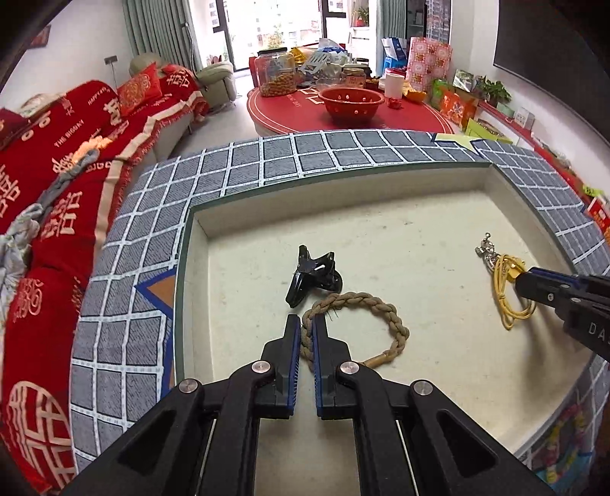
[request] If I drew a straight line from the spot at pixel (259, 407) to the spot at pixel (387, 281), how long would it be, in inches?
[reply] 4.4
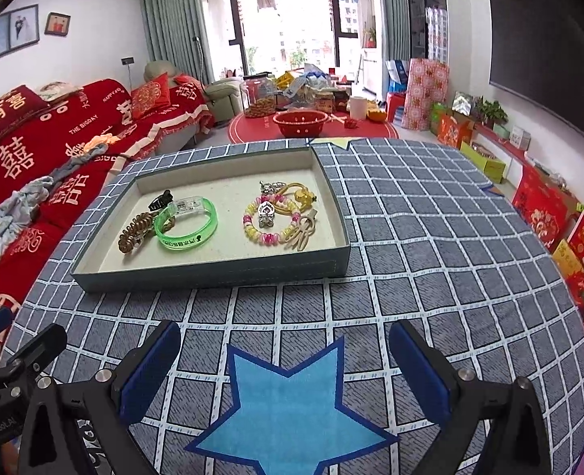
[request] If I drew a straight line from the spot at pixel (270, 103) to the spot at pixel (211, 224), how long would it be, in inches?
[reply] 39.6
